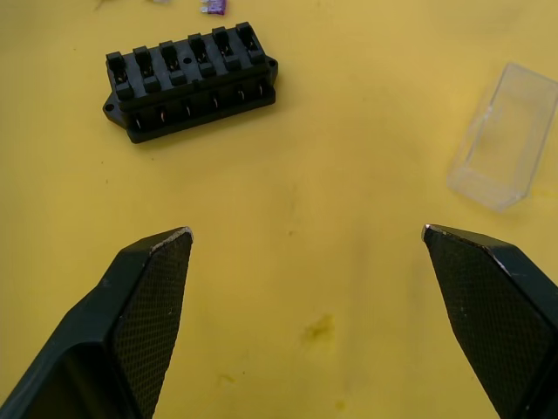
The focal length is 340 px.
So how far away from us is the surface at [227, 92] in this picture? Answer in m. -> 0.203
Can you tell if the surface at [527, 395] is closer to the camera than the surface at [452, 240]? Write 1 for yes and 0 for no. -> 1
Range to the surface at [526, 257]? Answer in m. -> 0.072
Tell me the distance from the viewpoint to the surface at [304, 221]. Answer in m. -> 0.182
How far is the surface at [227, 92] from the surface at [526, 257]? Answer in m. -> 0.173
Tell me: the surface at [230, 101] or the surface at [515, 256], which is nearer the camera? -> surface at [515, 256]
Give an estimate of the distance between the surface at [515, 256] and the surface at [452, 240]. Answer in m. -> 0.018
